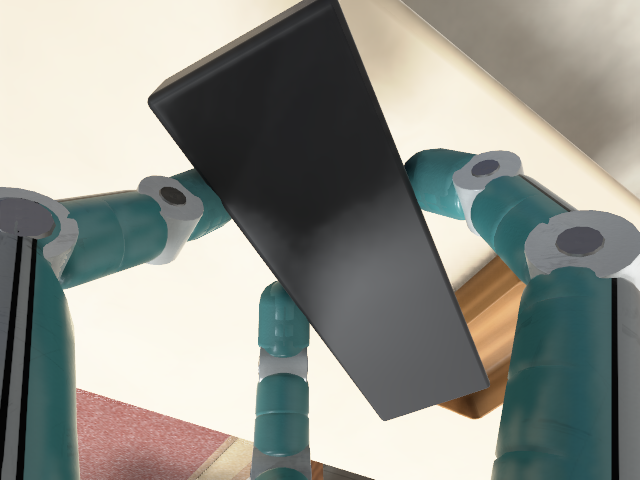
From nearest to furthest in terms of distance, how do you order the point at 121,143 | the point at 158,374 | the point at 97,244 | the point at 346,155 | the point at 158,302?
1. the point at 97,244
2. the point at 346,155
3. the point at 121,143
4. the point at 158,302
5. the point at 158,374

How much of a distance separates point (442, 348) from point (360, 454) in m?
0.526

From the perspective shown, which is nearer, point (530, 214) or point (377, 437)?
point (530, 214)

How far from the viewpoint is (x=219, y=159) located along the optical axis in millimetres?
105

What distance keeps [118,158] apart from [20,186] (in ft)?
0.296

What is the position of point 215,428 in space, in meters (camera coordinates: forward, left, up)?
(0.552, 0.142, -0.256)

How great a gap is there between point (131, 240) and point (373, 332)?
9.1 cm

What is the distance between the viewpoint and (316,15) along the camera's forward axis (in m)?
0.087

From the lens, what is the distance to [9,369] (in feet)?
0.170

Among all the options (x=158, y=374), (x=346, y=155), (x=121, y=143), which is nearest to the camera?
(x=346, y=155)

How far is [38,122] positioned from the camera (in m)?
0.304

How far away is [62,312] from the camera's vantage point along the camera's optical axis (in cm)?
6.4

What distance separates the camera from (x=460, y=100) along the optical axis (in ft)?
0.988

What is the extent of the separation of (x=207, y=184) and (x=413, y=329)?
8.8cm

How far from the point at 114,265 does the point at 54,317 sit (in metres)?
0.024

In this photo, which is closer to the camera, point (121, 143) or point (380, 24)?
point (380, 24)

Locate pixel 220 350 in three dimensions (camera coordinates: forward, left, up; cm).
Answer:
(45.9, 11.2, -12.5)

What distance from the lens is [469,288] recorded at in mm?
394

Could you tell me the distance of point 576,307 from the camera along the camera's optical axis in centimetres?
6.2

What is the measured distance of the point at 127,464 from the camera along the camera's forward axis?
5.561 ft

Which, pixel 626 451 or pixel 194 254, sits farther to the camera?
pixel 194 254

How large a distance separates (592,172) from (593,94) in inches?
27.20

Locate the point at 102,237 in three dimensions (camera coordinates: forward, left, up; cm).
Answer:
(7.9, 4.2, 0.0)
